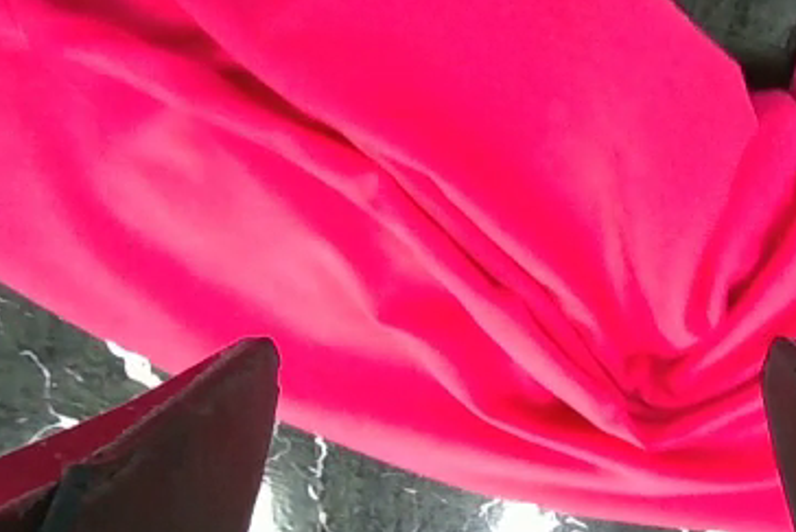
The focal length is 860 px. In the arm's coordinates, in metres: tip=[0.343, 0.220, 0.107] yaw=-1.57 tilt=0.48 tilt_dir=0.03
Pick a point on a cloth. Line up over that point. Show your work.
Cloth: at (235, 27)
Where the gripper would land: (524, 206)
Error right in the image: about -0.071 m
Error up in the image: about 0.046 m
Image right, in the arm's axes = (cos(yaw), sin(yaw)) = (cos(-1.57), sin(-1.57)) = (0.001, -1.000)
Image up, in the arm's axes = (-sin(yaw), cos(yaw)) = (1.000, 0.001)
Move = error right * image right + error up * image up = -0.071 * (0.001, -1.000) + 0.046 * (1.000, 0.001) = (0.046, 0.071) m
New position = tip + move = (0.343, 0.220) + (0.046, 0.071) = (0.389, 0.291) m
Distance to move = sqrt(0.046^2 + 0.071^2) = 0.085 m
Lined up to begin with (within 0.02 m)? 0.085 >= 0.02, so no
